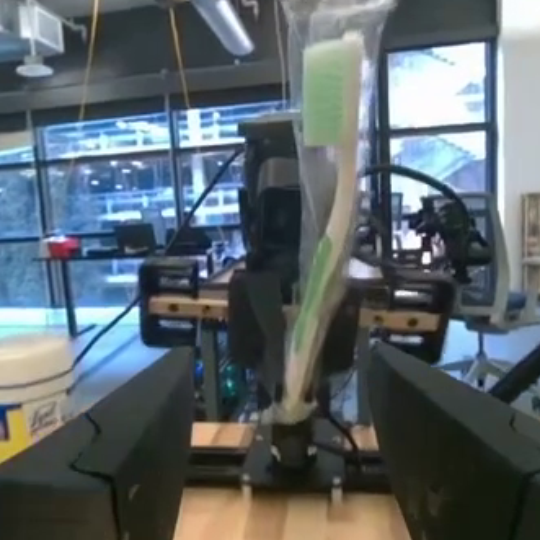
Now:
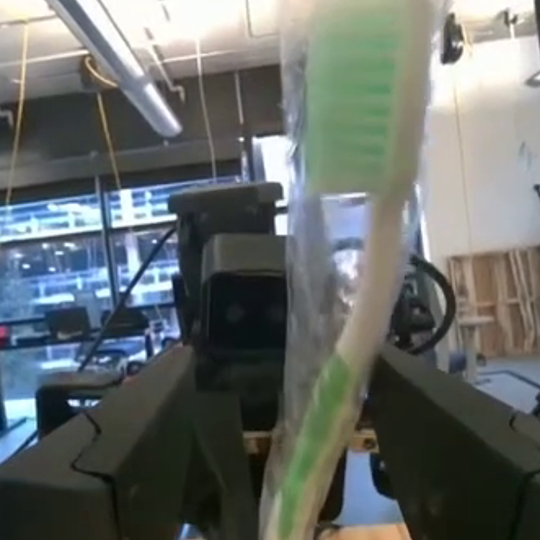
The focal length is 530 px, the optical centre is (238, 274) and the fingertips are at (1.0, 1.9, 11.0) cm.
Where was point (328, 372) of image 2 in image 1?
[320, 249]
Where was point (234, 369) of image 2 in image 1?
[280, 258]
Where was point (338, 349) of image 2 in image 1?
[327, 231]
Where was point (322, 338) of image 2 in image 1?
[317, 225]
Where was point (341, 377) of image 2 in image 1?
[327, 251]
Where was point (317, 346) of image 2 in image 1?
[315, 232]
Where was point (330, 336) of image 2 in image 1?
[323, 224]
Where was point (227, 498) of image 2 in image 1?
[269, 344]
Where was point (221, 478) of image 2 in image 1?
[266, 331]
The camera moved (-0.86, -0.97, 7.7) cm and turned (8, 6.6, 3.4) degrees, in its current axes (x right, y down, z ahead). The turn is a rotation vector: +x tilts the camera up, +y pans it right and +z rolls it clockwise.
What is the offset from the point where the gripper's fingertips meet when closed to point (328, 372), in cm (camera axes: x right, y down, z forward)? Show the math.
In image 1: (320, 249)
Lens distortion: small
Without the rotation = (320, 249) rotated by (-8, -6.6, -3.4) degrees = (259, 320)
Disparity in x = 259 - 328 = -69 px
Pixels from centre = 259 - 238 = 21 px
Depth = (focal length * move right - pixels from centre * move ahead) / disparity = (530 * (-0.86) - 21 * 7.7) / (-69) = (-455.8 - 161.7) / (-69) = -617.5 / (-69) = 8.9 cm
Right of the camera = (x - centre x) * depth / focal length = (328 - 238) * 8.9 / 530 = 1.5 cm
Down from the camera = (y - centre y) * depth / focal length = (372 - 274) * 8.9 / 530 = 1.6 cm
From the fingertips = (right, down, depth) - fingertips = (1.5, 1.6, 8.9) - (1.0, 1.9, 11.0) = (0.5, -0.3, -2.1) cm
Between the fingers? yes
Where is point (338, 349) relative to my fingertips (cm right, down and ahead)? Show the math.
In image 1: (327, 231)
Lens distortion: small
Without the rotation = (327, 231) rotated by (-8, -6.6, -3.4) degrees = (264, 302)
Disparity in x = 264 - 338 = -74 px
Pixels from centre = 264 - 238 = 26 px
Depth = (focal length * move right - pixels from centre * move ahead) / disparity = (530 * (-0.86) - 26 * 7.7) / (-74) = (-455.8 - 200.2) / (-74) = -656 / (-74) = 8.9 cm
Right of the camera = (x - centre x) * depth / focal length = (338 - 238) * 8.9 / 530 = 1.7 cm
Down from the camera = (y - centre y) * depth / focal length = (349 - 274) * 8.9 / 530 = 1.3 cm
From the fingertips = (right, down, depth) - fingertips = (1.7, 1.3, 8.9) - (1.0, 1.9, 11.0) = (0.7, -0.6, -2.1) cm
Between the fingers? maybe
